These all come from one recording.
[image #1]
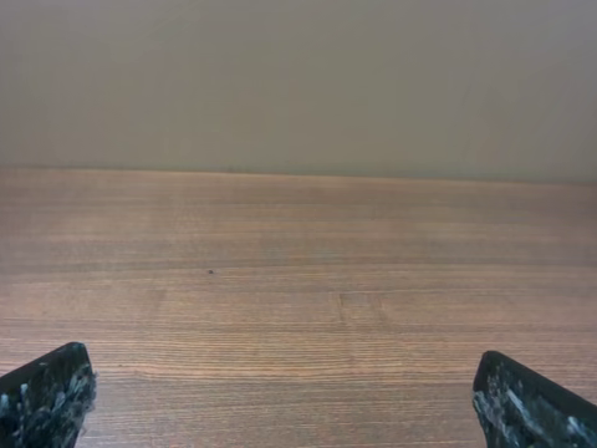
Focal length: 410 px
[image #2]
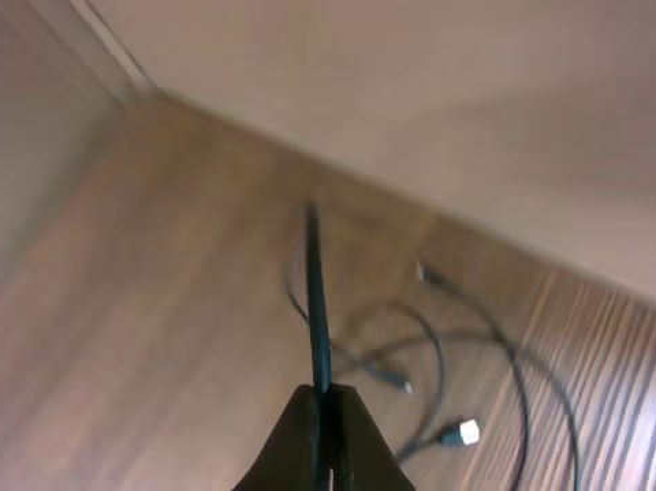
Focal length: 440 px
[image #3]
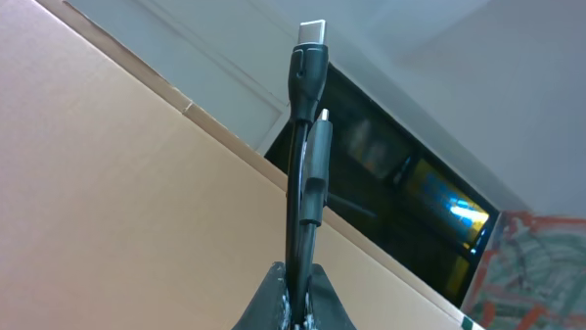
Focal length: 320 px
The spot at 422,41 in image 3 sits 85 inches from the camera.
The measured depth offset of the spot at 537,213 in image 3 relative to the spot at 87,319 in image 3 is 92 inches.
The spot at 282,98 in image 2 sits 16 inches from the camera.
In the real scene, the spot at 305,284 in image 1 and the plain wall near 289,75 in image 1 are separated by 12 inches, point to point.
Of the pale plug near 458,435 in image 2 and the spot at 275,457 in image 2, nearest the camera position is the spot at 275,457 in image 2.
